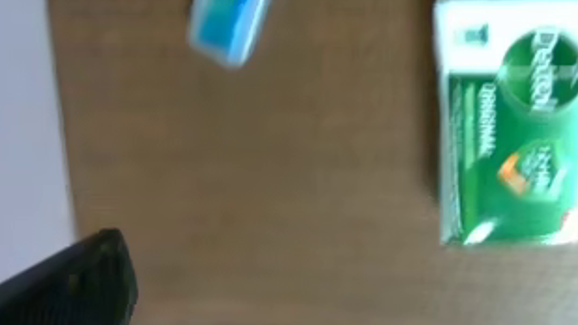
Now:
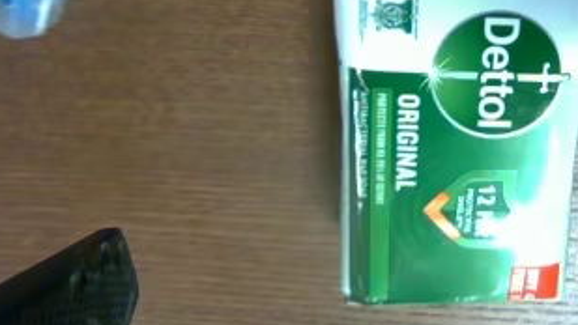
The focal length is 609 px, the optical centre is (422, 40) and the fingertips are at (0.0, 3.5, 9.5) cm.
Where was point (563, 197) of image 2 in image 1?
out of view
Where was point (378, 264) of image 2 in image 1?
[471, 211]
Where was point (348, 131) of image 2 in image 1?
[447, 117]
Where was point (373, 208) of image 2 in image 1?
[465, 168]
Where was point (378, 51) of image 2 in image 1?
[465, 57]
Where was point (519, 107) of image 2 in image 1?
[560, 91]
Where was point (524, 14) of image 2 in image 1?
[560, 26]
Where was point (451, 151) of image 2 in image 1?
[516, 127]
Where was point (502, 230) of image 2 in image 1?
[555, 183]
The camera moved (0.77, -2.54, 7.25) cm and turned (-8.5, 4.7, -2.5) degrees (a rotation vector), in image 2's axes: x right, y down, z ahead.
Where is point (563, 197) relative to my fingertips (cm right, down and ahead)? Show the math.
In image 1: out of view, so can't triangulate
Depth ~ 13.9 cm
Right of the camera = (x - centre x) * depth / focal length = (563 - 422) * 13.9 / 609 = 3.2 cm
Down from the camera = (y - centre y) * depth / focal length = (197 - 40) * 13.9 / 609 = 3.6 cm
Offset = (right, down, depth) - fingertips = (3.2, 3.6, 13.9) - (0.0, 3.5, 9.5) = (3.2, 0.1, 4.4) cm
Between the fingers? no
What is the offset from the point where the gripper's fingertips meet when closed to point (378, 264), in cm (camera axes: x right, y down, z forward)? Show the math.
In image 1: (471, 211)
Lens distortion: small
Without the rotation = (471, 211) rotated by (8.5, -4.7, 2.5) degrees = (415, 117)
Parallax in y = 117 - 264 = -147 px
Pixels from centre = 117 - 40 = 77 px
Depth = (focal length * move down - pixels from centre * move ahead) / parallax = (609 * (-2.54) - 77 * 7.25) / (-147) = (-1546.86 - 558.25) / (-147) = -2105.11 / (-147) = 14.3 cm
Right of the camera = (x - centre x) * depth / focal length = (378 - 422) * 14.3 / 609 = -1.0 cm
Down from the camera = (y - centre y) * depth / focal length = (264 - 40) * 14.3 / 609 = 5.3 cm
Offset = (right, down, depth) - fingertips = (-1.0, 5.3, 14.3) - (0.0, 3.5, 9.5) = (-1.0, 1.8, 4.8) cm
Between the fingers? no
